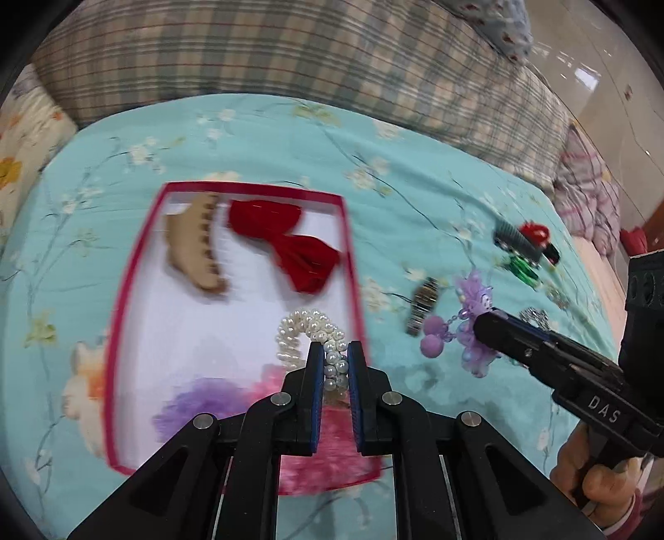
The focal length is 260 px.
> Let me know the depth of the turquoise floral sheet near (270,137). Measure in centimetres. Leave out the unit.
32.4
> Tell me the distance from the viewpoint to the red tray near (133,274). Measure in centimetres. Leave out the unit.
19.2
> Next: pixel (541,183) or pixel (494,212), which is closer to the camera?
pixel (494,212)
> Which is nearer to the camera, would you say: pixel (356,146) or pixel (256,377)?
pixel (256,377)
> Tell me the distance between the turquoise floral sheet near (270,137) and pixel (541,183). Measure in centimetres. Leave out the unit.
75.8
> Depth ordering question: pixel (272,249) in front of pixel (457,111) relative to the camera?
Yes.
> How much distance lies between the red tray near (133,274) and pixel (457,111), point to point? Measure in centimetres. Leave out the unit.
63.5
